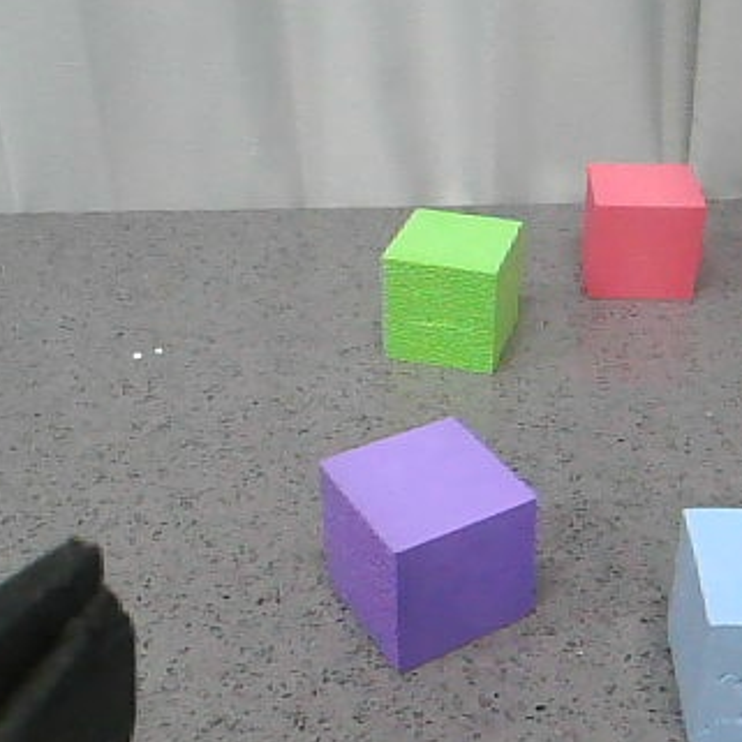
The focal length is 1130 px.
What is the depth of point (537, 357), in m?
0.60
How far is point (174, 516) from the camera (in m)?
0.49
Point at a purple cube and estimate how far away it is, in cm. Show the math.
Position in the image: (426, 514)
Edges: (400, 436), (468, 642)
Size in the image = √((468 − 400)² + (642 − 436)²) = 217 px
Physical size ≈ 8.1 cm
Depth = focal length × physical size / size in the image = 1130 × 8.1 / 217 = 42.2 cm
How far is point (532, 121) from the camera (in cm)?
73.9
